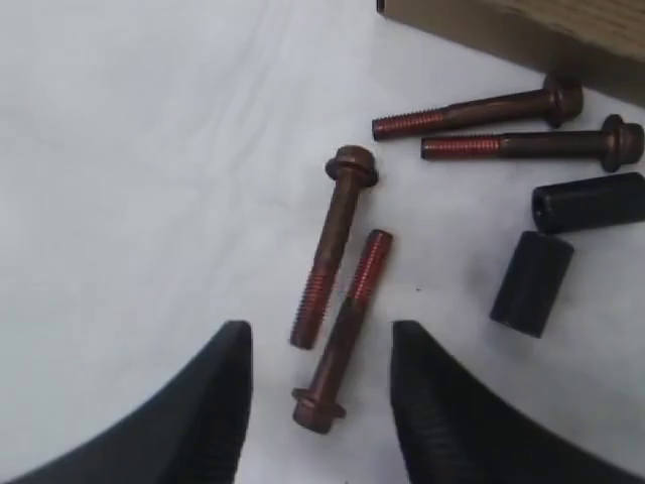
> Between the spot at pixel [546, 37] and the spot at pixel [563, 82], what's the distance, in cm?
2.3 cm.
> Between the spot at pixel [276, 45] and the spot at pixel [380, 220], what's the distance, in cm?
8.6 cm.
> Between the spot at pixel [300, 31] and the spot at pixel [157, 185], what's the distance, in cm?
8.8 cm.
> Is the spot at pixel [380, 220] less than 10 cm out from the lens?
No.
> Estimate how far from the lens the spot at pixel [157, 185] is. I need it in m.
0.206 m.
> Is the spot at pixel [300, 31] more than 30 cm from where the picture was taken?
No.
